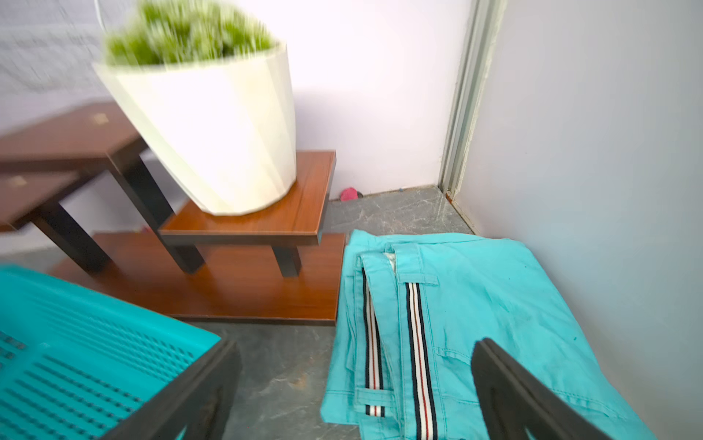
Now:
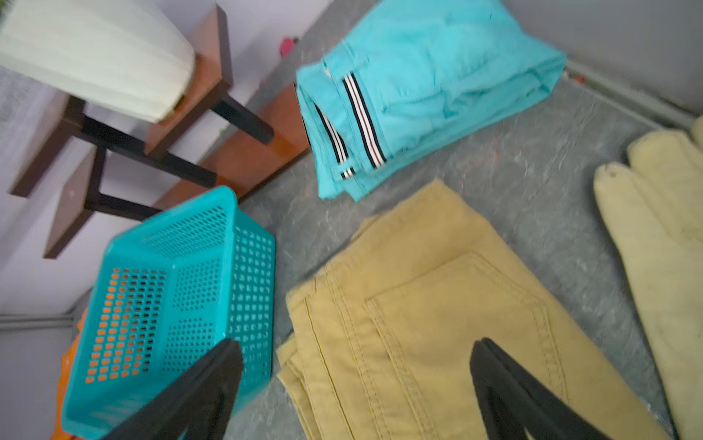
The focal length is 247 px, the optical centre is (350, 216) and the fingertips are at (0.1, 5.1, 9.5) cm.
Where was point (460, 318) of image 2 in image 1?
out of view
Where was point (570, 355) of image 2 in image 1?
out of view
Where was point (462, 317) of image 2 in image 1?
out of view
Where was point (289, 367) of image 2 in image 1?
out of view
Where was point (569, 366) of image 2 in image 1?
out of view
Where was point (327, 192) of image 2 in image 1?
[334, 415]
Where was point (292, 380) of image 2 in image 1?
out of view
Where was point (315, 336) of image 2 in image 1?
out of view
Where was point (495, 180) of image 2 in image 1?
out of view
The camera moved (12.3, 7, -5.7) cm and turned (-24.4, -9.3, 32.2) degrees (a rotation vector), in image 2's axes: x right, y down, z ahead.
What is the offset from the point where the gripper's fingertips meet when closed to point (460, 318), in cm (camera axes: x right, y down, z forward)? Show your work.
Match in image 1: out of view, so can't triangulate
Depth ~ 21.2 cm
Right of the camera ~ 9.5 cm
Down from the camera ~ 8.1 cm
Offset = (right, down, depth) - fingertips = (9.5, 8.1, 21.2) - (0.1, 5.1, 9.5) = (9.4, 3.0, 11.7) cm
Would closing now pinch that exact spot? no
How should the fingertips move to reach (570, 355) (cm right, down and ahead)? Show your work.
Match in image 1: out of view, so can't triangulate
Depth ~ 17.4 cm
Right of the camera ~ 15.6 cm
Down from the camera ~ 9.1 cm
Offset = (right, down, depth) - fingertips = (15.6, 9.1, 17.4) - (0.1, 5.1, 9.5) = (15.5, 4.0, 7.9) cm
Would closing now pinch that exact spot? no
